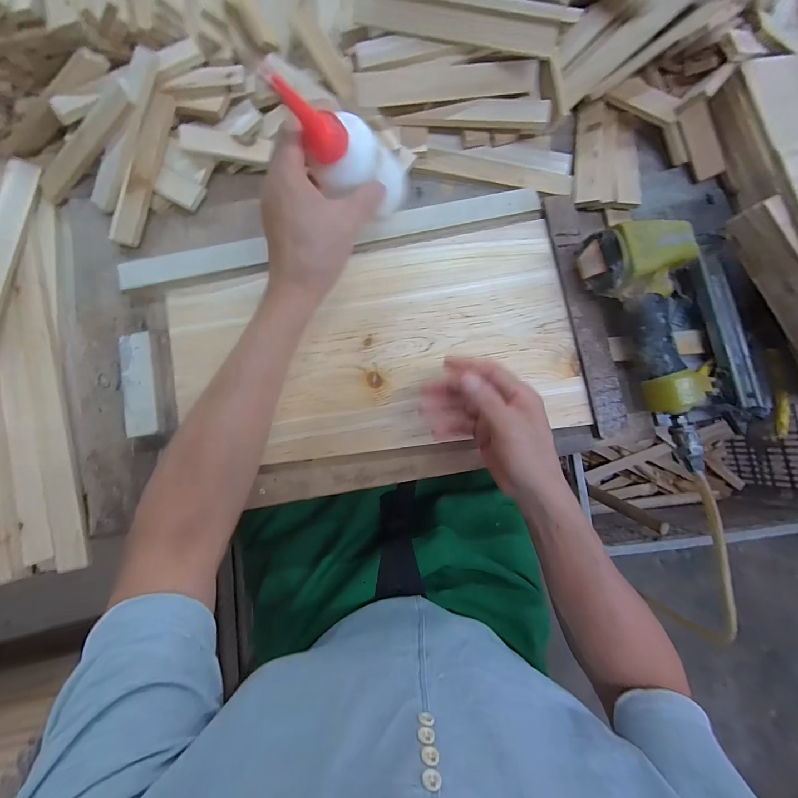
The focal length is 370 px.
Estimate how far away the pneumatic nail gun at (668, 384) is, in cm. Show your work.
Edges: (589, 236), (703, 470)
Real size ~ 26.9 cm
Size in pixels = sqrt((703 - 589)**2 + (470 - 236)**2) = 260 px
Depth = focal length * real size / size in pixels = 370 * 26.9 / 260 = 38.3 cm
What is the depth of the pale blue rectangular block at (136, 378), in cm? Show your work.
Edges: (132, 333), (142, 438)
Real size ~ 10.9 cm
Size in pixels = sqrt((142 - 132)**2 + (438 - 333)**2) = 105 px
Depth = focal length * real size / size in pixels = 370 * 10.9 / 105 = 38.4 cm
